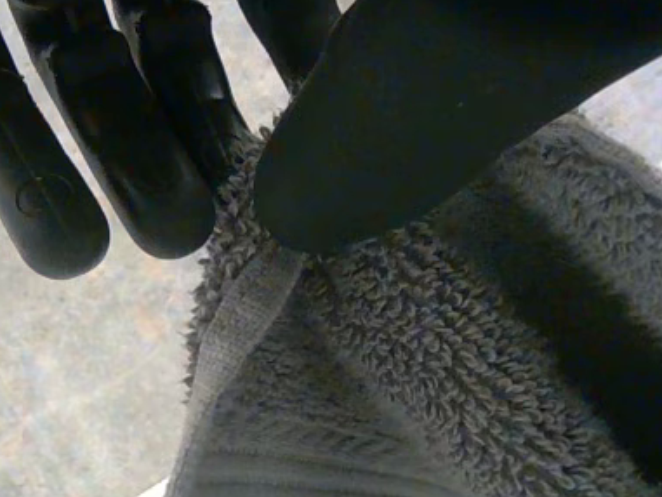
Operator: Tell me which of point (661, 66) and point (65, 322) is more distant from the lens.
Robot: point (661, 66)
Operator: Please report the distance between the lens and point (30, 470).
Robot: 26.1 in
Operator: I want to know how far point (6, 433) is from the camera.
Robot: 25.7 in
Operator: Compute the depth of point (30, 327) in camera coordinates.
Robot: 25.5 in
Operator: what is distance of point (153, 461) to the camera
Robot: 27.3 in
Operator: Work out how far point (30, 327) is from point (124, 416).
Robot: 5.2 in
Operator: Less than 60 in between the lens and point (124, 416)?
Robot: yes
